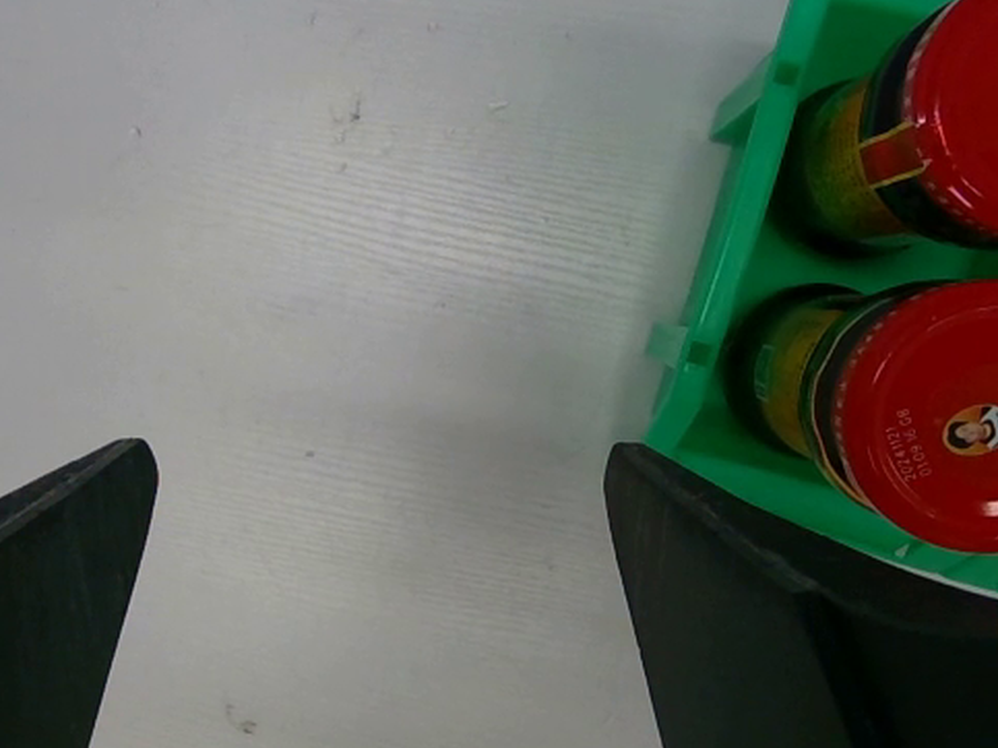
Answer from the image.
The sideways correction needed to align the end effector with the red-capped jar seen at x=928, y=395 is 0.128 m right.
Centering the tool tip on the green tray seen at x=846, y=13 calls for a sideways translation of 0.138 m right.
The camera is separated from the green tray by 0.244 m.
